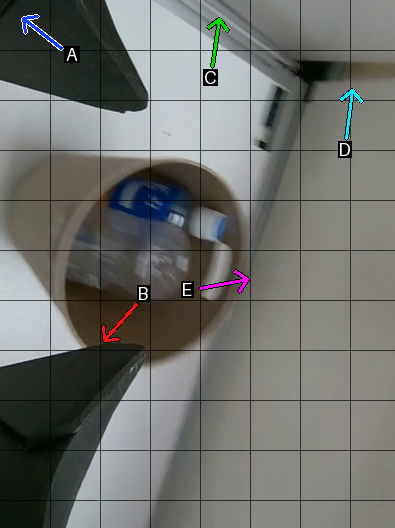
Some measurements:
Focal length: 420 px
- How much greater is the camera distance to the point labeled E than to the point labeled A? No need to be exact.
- ~705 millimeters
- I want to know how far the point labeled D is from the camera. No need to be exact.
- ~689 millimeters
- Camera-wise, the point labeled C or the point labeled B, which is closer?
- the point labeled B
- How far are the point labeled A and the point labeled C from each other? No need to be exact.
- ~620 millimeters
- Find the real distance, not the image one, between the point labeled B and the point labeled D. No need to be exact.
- ~582 millimeters
